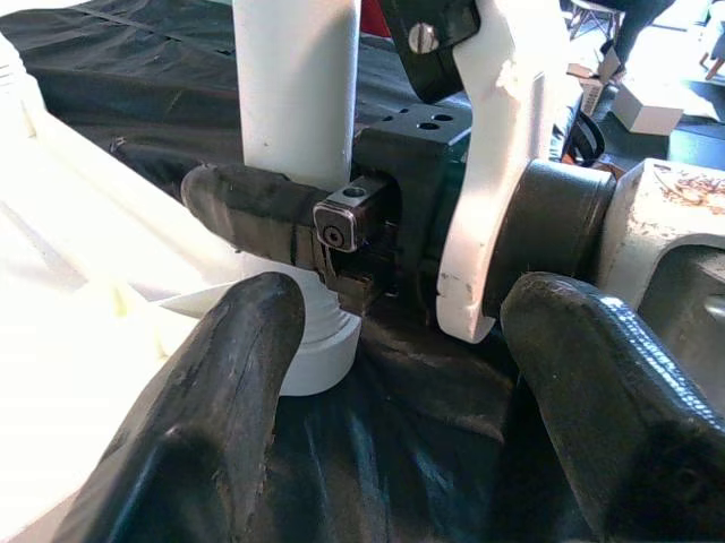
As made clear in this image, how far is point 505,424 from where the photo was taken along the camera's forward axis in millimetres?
172

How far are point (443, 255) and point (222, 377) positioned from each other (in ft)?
0.187

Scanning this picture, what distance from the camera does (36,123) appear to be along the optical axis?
261mm

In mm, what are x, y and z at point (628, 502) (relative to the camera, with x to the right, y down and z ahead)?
(35, 32, 61)

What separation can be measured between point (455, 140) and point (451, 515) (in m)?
0.117

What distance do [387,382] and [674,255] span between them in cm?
11.6

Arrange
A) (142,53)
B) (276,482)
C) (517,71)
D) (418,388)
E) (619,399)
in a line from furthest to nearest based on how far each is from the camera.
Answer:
(142,53) > (418,388) > (276,482) > (517,71) > (619,399)

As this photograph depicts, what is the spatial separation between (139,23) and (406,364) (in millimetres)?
499

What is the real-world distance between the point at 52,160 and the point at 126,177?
0.060m

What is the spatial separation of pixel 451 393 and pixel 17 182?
244mm

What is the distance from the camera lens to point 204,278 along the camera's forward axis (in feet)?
0.636

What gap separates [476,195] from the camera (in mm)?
97

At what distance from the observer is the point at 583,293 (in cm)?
7.9

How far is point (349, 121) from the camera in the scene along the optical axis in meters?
0.119

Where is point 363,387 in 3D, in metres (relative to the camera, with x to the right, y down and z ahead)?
(-0.002, 0.046, 0.177)

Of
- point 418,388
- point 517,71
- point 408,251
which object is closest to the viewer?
point 517,71

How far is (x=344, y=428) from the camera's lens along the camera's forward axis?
0.539ft

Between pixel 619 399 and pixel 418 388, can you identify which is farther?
pixel 418 388

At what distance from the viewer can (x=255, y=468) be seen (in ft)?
0.224

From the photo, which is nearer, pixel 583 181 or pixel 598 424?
pixel 598 424

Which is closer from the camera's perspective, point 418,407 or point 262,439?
point 262,439

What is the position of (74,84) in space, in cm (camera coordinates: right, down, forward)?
(-21.7, -13.6, 33.2)

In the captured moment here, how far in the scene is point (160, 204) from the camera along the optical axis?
22.1 cm
